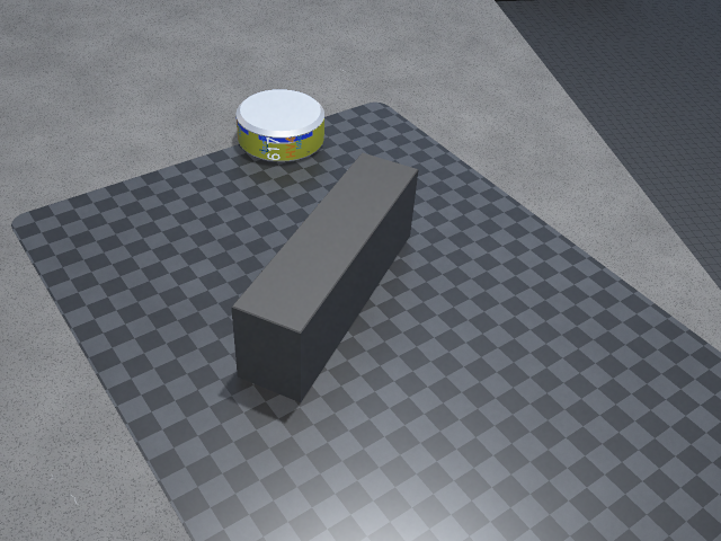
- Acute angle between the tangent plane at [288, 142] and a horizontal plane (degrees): 89
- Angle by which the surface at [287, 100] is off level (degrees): 0
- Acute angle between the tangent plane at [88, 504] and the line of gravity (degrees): 90
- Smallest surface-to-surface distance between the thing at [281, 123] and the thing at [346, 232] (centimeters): 10.0
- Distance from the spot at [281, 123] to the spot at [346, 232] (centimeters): 21.2
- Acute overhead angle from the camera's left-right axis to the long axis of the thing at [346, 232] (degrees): 65
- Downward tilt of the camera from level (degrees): 42
